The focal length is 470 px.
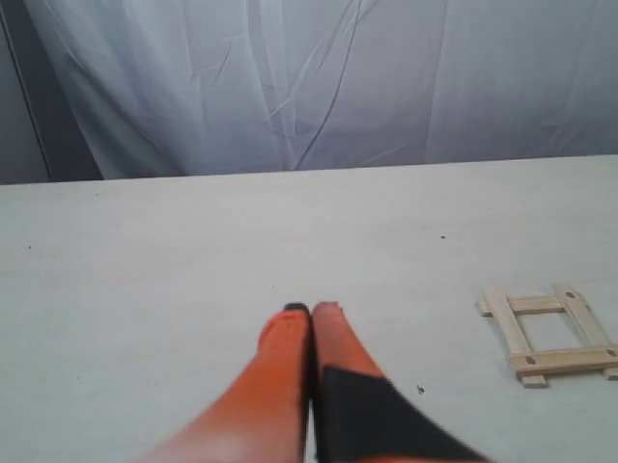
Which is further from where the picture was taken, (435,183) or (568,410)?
(435,183)

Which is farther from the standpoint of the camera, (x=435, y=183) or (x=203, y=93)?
(x=203, y=93)

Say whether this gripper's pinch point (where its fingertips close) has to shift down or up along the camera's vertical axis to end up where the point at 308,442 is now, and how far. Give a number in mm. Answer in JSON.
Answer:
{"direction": "down", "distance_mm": 139}

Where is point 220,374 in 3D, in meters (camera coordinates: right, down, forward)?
(-0.073, 0.140, 0.405)

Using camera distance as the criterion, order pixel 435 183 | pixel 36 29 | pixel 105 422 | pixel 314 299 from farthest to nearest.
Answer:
pixel 36 29
pixel 435 183
pixel 314 299
pixel 105 422

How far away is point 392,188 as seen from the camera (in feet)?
2.220

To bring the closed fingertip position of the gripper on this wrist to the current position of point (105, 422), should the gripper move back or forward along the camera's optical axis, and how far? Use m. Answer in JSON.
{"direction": "forward", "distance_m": 0.246}

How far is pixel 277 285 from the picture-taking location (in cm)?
49.9

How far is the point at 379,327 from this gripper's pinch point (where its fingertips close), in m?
0.349

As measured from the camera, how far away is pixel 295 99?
795mm

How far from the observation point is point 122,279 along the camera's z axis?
502 millimetres

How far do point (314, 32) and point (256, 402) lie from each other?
722 mm

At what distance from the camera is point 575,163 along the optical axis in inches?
29.58

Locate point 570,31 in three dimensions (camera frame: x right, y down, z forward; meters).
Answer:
(0.409, -0.278, 0.746)

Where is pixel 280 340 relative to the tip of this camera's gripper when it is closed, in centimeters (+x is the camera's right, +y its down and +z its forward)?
(-0.7, -0.6, -2.5)

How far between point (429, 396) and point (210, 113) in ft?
1.923

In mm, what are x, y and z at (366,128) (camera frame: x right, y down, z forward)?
(105, -143, 836)

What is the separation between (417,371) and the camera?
0.410 m

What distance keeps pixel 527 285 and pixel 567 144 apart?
478mm

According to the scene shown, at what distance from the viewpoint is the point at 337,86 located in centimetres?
78.5

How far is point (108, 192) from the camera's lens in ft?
2.131

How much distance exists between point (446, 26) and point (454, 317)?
478mm

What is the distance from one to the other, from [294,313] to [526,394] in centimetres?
36.4

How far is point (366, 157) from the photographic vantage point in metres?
0.871

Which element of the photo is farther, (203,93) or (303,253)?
(203,93)

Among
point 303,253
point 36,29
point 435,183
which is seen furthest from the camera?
point 36,29

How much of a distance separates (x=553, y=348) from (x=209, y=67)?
0.612 metres
